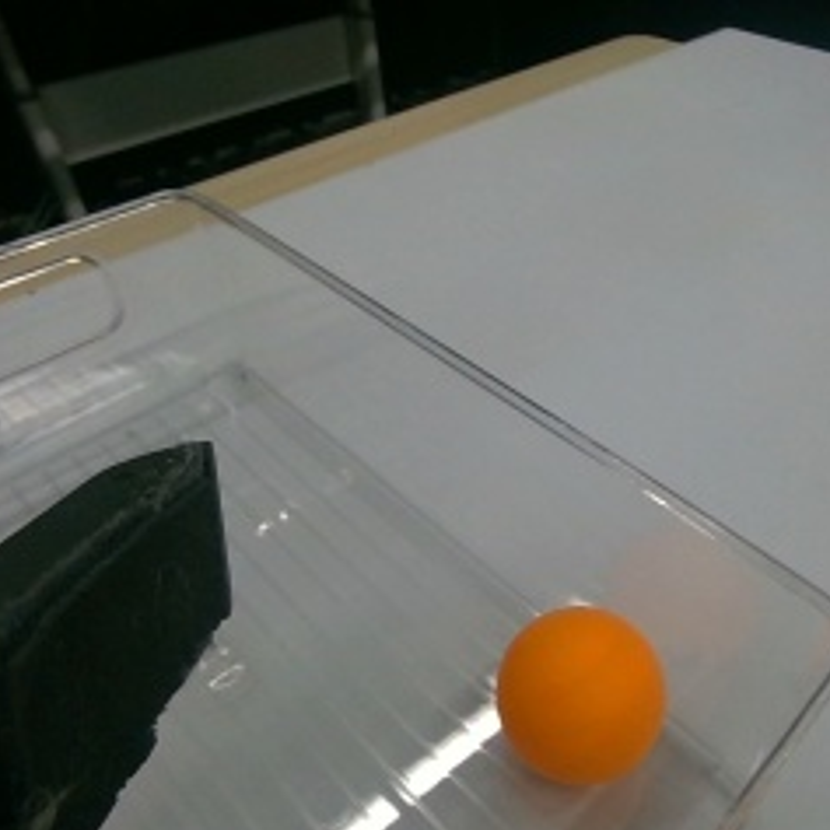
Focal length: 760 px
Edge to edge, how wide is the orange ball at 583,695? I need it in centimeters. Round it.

4 centimeters

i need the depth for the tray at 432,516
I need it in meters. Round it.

0.26 meters

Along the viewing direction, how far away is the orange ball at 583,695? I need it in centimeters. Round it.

17 centimeters

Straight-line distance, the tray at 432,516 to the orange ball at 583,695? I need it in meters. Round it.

0.11 meters

